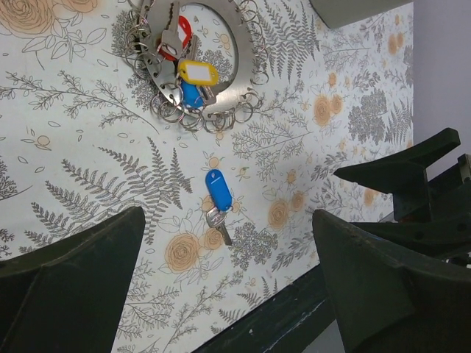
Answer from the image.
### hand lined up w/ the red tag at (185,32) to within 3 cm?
no

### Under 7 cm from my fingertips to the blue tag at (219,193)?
no

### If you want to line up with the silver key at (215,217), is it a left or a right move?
left

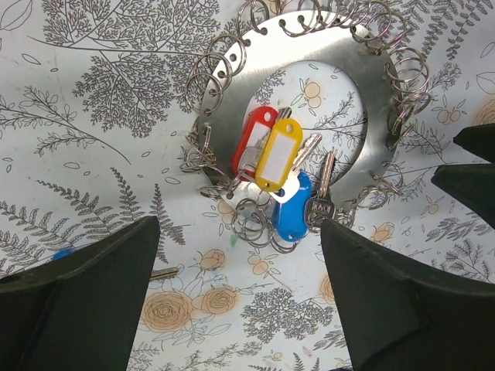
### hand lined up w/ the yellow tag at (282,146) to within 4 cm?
yes

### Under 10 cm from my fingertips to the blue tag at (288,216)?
yes

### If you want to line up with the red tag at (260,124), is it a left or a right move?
right

